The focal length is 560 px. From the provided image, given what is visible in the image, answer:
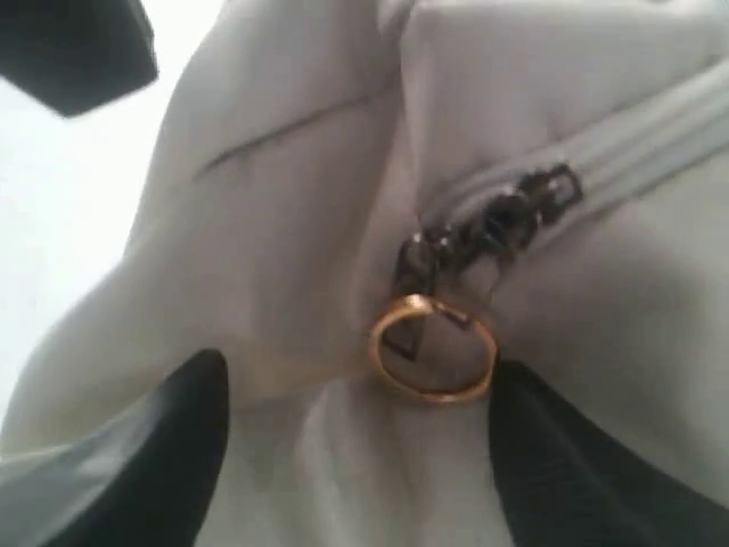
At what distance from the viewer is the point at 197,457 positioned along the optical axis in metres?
0.098

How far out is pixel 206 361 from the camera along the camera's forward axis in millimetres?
108

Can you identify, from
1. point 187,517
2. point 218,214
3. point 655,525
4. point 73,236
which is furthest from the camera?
point 73,236

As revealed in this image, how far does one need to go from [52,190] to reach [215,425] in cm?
21.5

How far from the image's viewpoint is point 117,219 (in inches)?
10.51

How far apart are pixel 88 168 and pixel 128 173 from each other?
0.066ft

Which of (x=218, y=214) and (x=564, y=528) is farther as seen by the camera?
(x=218, y=214)

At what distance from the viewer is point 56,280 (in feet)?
0.828

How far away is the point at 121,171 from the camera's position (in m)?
0.279

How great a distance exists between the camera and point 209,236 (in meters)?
0.135

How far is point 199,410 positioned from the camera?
98 mm

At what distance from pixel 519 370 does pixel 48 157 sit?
0.866 ft

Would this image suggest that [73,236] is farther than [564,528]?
Yes

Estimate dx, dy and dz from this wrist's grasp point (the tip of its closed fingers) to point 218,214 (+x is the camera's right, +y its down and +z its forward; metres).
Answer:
(-0.034, -0.040, 0.015)

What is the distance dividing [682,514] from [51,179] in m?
0.290

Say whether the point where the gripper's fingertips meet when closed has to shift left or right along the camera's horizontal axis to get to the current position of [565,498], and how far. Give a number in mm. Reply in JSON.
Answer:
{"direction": "right", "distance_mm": 30}

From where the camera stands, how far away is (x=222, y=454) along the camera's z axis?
0.115 m

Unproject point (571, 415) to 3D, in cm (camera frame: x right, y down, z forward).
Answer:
(3.5, 2.7, 9.4)

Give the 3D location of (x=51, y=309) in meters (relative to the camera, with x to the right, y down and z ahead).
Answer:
(-0.135, 0.025, 0.246)

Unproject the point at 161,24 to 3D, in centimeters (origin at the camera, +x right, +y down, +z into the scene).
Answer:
(-11.4, -12.8, 32.0)

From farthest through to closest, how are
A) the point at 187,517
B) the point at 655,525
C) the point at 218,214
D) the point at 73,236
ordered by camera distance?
the point at 73,236
the point at 218,214
the point at 187,517
the point at 655,525

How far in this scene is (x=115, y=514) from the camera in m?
0.066

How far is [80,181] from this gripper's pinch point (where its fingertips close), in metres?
0.218

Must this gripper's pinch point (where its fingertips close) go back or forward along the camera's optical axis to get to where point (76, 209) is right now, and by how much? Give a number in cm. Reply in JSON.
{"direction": "forward", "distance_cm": 14.9}

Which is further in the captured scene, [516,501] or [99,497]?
[516,501]

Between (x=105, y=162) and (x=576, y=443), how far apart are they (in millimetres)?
264

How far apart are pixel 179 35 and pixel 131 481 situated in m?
0.296
